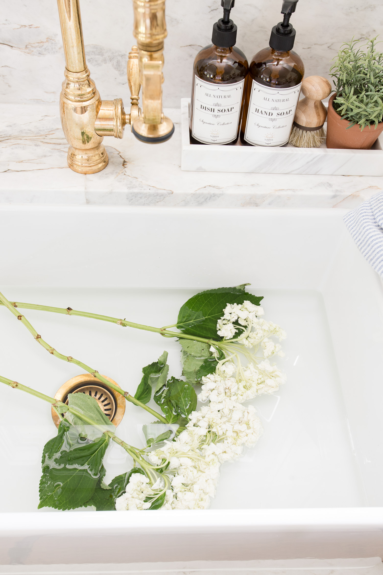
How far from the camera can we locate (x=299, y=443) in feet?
2.25

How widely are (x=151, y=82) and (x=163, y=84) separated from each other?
41 centimetres

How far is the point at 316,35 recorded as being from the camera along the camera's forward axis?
0.72 m

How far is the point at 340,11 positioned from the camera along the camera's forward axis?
2.26 feet

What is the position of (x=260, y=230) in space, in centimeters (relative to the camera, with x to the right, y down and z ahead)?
(13, -10, 75)

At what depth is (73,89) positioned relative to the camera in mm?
604

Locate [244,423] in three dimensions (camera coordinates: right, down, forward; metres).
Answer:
(0.08, 0.21, 0.64)

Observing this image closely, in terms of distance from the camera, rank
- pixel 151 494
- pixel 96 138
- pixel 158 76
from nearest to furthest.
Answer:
1. pixel 158 76
2. pixel 151 494
3. pixel 96 138

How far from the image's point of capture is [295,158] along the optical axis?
71cm

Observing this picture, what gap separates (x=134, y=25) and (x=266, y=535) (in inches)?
22.2

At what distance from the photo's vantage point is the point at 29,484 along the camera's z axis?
2.07 ft

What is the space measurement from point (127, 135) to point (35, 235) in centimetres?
26

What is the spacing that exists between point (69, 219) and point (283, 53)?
0.43m

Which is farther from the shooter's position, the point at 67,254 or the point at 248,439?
the point at 67,254

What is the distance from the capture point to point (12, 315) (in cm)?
79

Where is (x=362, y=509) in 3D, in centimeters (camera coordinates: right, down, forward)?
(19, 25, 46)

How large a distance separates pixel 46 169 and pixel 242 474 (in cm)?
60

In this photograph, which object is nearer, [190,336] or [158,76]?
[158,76]

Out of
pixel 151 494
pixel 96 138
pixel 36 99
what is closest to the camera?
pixel 151 494

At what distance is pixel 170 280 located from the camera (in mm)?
822

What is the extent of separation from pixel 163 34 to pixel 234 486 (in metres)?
0.62

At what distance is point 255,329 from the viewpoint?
0.75m

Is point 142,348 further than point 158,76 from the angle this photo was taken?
Yes
